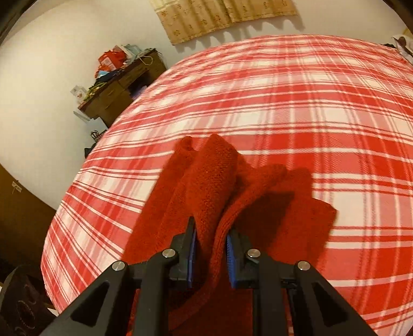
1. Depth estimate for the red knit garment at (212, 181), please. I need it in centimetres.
~11.4 cm
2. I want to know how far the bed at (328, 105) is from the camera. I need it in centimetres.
~22.6 cm
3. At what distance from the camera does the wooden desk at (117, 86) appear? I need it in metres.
~1.475 m
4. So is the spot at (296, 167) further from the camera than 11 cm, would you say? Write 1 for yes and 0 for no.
1
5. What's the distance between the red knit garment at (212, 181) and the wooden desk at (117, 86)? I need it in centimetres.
~190.3 cm
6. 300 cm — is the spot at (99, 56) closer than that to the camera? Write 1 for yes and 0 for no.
1
